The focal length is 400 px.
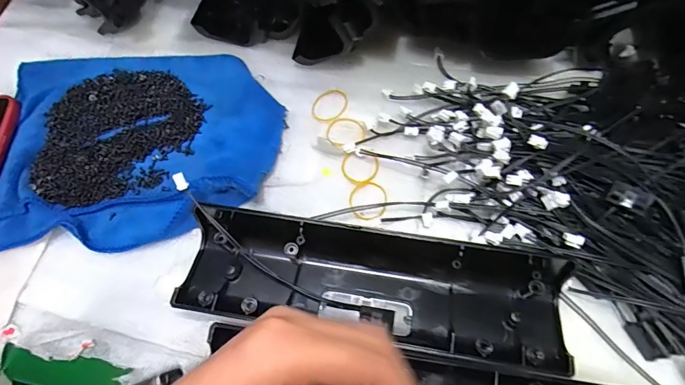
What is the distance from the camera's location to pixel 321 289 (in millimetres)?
274

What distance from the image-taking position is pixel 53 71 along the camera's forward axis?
35.0cm

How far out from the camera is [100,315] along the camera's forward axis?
272mm

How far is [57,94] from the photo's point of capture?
0.345m

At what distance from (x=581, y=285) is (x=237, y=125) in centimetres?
27.2

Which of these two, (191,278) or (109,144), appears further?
(109,144)

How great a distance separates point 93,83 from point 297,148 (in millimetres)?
187

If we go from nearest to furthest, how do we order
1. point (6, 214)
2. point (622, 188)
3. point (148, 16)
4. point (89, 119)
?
point (622, 188), point (6, 214), point (89, 119), point (148, 16)

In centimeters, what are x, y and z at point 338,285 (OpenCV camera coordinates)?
(-0.3, 6.4, 27.6)

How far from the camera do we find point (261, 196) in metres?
0.311

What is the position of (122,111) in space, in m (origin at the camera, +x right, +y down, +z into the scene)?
(-0.184, -0.067, 0.333)

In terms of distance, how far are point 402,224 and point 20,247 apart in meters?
0.283

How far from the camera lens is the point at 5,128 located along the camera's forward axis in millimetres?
328

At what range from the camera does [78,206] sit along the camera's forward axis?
307 millimetres

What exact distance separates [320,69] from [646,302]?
29.0 centimetres

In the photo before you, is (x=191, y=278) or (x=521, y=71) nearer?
(x=191, y=278)

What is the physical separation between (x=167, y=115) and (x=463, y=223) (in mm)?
250

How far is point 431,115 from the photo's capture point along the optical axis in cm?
32.1

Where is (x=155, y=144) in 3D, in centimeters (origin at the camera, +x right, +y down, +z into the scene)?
(-15.2, -3.9, 32.3)

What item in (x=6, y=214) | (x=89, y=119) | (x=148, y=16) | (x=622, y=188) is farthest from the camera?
(x=148, y=16)

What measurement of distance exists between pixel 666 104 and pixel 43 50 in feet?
1.750

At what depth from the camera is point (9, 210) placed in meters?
0.303
